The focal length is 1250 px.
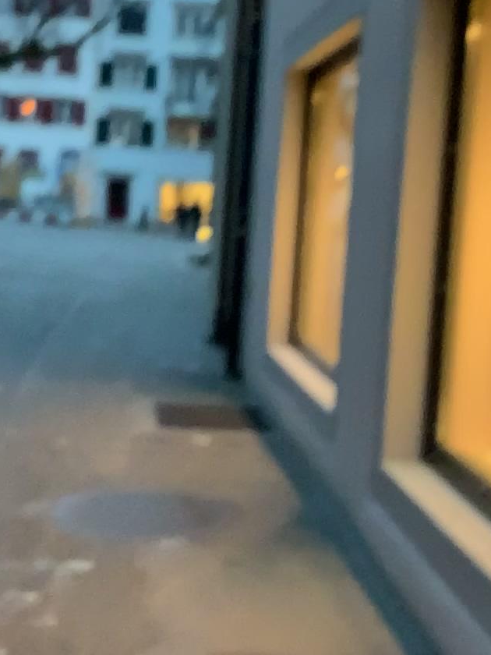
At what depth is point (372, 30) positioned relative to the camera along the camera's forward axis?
460 cm

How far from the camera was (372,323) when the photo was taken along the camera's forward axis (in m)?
4.45

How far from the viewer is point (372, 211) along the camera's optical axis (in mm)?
4523

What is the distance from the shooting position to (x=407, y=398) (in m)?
4.36

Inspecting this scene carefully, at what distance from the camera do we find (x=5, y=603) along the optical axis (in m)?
3.79

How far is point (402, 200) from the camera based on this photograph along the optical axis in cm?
431

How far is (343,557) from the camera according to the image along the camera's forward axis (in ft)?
14.5

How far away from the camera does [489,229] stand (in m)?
4.31

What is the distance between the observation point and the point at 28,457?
16.3ft

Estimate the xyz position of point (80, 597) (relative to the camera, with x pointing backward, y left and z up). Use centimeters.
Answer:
(-390, 51, -83)

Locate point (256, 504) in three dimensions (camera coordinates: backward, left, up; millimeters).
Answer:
(-4828, -40, -674)
